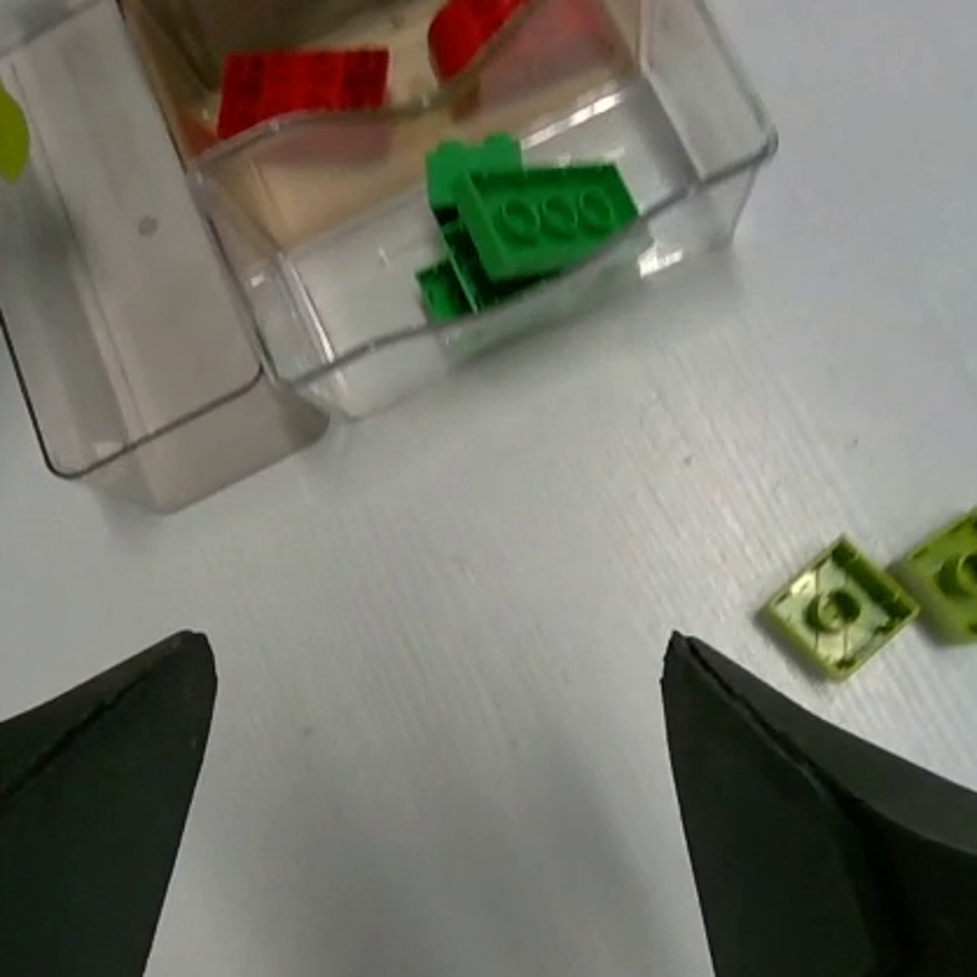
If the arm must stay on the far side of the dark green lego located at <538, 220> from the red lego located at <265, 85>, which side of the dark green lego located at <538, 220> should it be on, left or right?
right
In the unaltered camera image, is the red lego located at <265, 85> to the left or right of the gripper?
left
